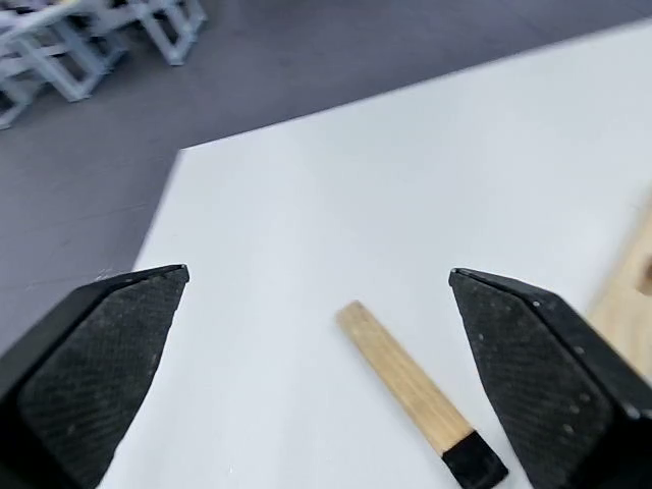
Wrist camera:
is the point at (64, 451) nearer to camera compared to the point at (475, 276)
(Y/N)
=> Y
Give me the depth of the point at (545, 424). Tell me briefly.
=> Somewhere near 8.1 cm.
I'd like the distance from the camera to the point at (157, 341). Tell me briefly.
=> About 8.7 cm.
